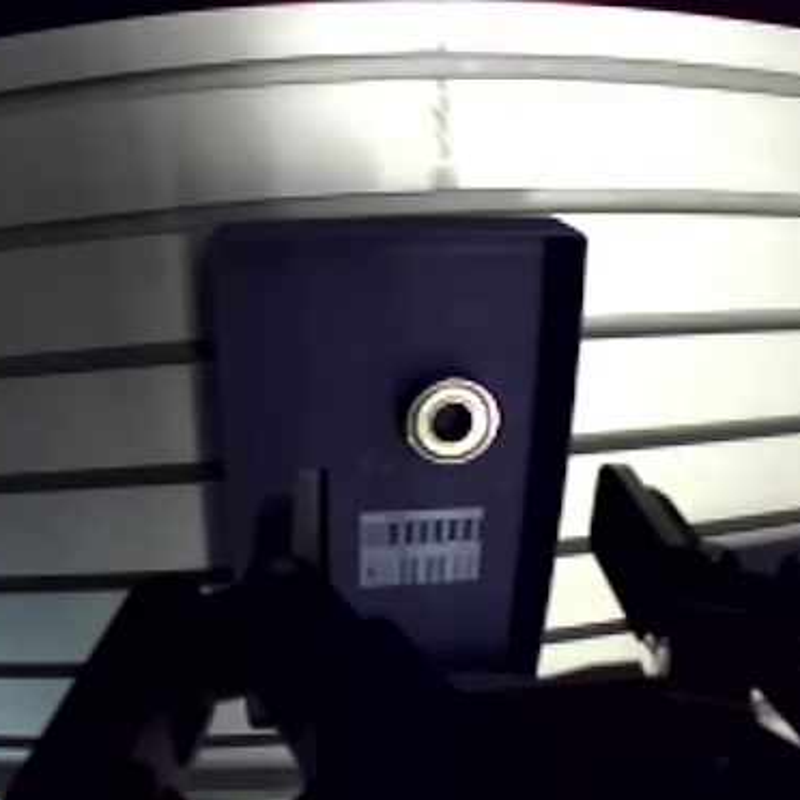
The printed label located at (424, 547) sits 33.3 cm from the camera.
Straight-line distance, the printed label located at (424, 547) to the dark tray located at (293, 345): 10.1 cm.
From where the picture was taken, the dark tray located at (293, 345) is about 29.8 cm away.
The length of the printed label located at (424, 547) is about 5.0 cm.
